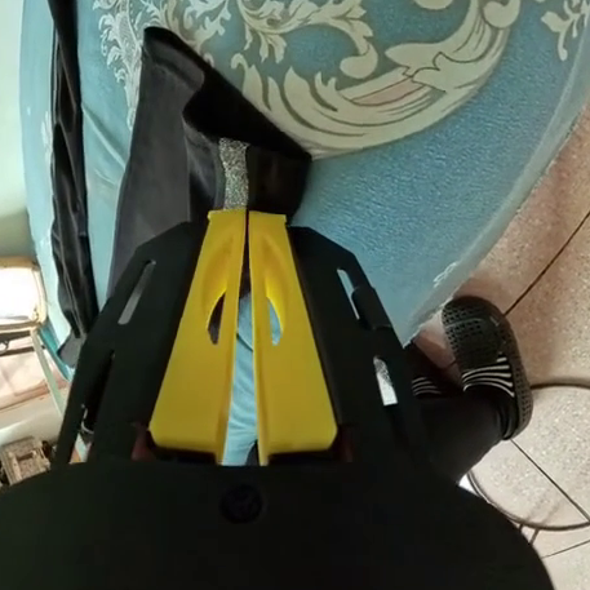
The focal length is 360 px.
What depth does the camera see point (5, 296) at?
Maybe 119.8 centimeters.
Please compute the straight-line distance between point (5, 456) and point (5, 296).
Estimated: 190.3 centimeters.
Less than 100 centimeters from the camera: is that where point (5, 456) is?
no
